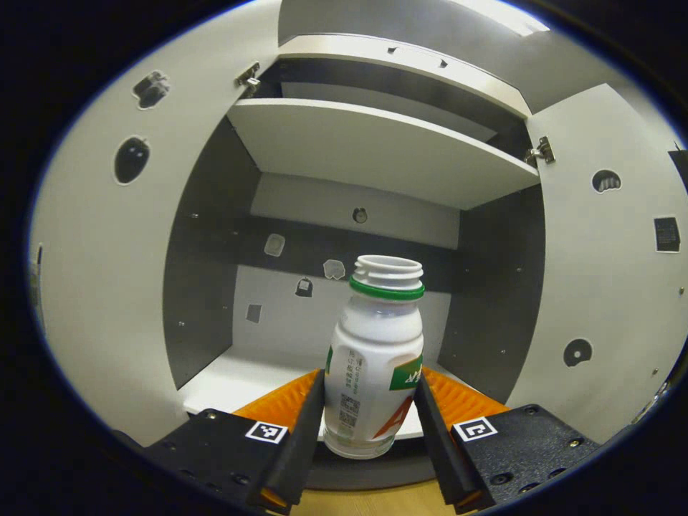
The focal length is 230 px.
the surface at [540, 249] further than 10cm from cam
yes
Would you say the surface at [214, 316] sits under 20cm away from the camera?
no
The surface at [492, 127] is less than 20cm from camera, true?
no
